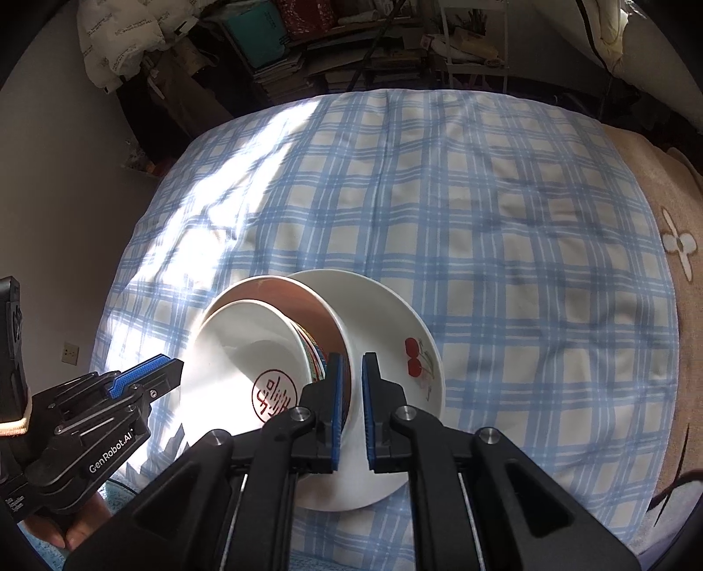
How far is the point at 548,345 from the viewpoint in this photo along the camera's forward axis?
169 mm

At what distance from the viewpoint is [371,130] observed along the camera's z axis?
0.310 metres

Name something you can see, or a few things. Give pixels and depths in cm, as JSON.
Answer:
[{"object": "blue checked cloth", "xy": [505, 211], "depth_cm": 21.9}, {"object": "white plate", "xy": [396, 334], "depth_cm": 18.9}]

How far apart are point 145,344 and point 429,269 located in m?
0.361

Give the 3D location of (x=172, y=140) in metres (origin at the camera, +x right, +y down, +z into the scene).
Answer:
(-0.732, -0.622, 0.810)

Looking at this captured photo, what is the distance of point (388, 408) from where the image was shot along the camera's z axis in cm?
8.1

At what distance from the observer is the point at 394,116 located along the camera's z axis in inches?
12.12

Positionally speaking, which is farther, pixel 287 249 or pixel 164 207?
pixel 164 207

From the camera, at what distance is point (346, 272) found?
0.198 metres

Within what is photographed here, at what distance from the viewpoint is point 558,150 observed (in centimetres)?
21.9

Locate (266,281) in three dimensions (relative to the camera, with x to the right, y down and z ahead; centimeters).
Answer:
(-5.1, -0.6, 16.1)

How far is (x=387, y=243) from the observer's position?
0.238 meters

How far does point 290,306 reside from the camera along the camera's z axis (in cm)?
15.5

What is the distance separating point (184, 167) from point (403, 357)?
1.843 ft

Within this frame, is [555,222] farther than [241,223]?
No

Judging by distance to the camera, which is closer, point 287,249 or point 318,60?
point 287,249

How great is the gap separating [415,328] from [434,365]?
2.8 centimetres

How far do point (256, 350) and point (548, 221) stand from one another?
277 millimetres
